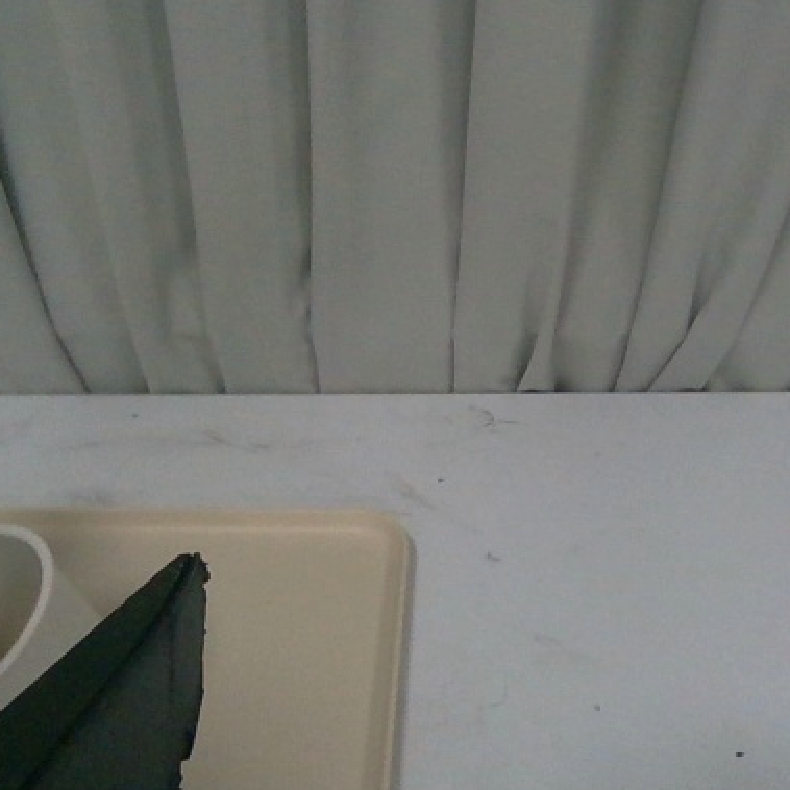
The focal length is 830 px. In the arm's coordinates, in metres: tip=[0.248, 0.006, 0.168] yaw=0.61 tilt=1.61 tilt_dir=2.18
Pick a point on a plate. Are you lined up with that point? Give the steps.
Plate: at (297, 655)
Going straight down, the gripper lands: below the image
Gap right in the image ≈ -0.084 m
Gap up in the image ≈ 0.216 m
Image right, in the arm's axes = (cos(yaw), sin(yaw)) = (cos(0.61), sin(0.61)) = (0.820, 0.573)
Image up, in the arm's axes = (-sin(yaw), cos(yaw)) = (-0.573, 0.820)
Move = gap right × image right + gap up × image up = -0.084 × (0.820, 0.573) + 0.216 × (-0.573, 0.820) = (-0.193, 0.129) m
Target = tip + move = (0.248, 0.006) + (-0.193, 0.129) = (0.055, 0.135) m
Distance to move = √((-0.193)² + 0.129²) = 0.232 m
Lined up (within 0.02 m)? 0.232 ≥ 0.02, so no
